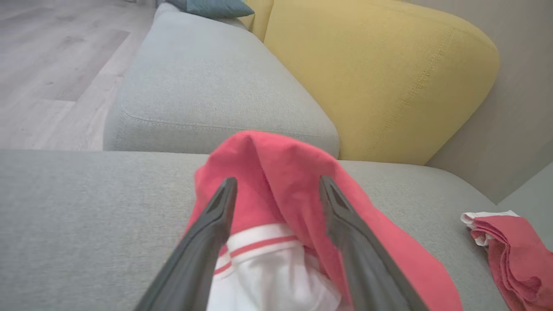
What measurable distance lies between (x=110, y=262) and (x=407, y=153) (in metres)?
0.678

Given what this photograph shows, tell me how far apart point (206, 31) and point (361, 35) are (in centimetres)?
64.8

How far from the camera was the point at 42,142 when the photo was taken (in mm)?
652

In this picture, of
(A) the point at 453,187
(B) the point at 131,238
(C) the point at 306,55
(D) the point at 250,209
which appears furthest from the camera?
(C) the point at 306,55

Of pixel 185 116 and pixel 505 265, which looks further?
pixel 185 116

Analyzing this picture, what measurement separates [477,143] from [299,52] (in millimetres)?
708

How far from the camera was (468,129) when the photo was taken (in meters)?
0.613

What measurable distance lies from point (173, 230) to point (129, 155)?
13.8cm

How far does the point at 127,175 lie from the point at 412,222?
1.262 feet

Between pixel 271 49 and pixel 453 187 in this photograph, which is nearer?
pixel 453 187

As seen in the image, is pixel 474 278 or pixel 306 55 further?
pixel 306 55

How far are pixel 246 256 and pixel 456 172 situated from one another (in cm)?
76.6

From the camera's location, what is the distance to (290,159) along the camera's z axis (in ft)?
0.392

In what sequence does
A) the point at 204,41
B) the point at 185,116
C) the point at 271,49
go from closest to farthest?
the point at 185,116, the point at 204,41, the point at 271,49

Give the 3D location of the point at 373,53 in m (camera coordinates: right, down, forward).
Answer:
(0.257, -0.297, 0.552)

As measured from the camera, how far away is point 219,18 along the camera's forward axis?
4.221ft

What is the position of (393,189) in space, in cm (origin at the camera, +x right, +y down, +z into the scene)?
(20.7, 4.4, 37.3)

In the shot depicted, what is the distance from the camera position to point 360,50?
0.593m

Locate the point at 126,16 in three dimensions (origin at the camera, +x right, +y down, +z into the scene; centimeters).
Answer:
(-146.4, -145.1, 196.4)

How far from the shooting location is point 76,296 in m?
0.139

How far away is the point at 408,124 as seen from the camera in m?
0.524

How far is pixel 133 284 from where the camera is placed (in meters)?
0.156

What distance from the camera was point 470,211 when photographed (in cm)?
40.2
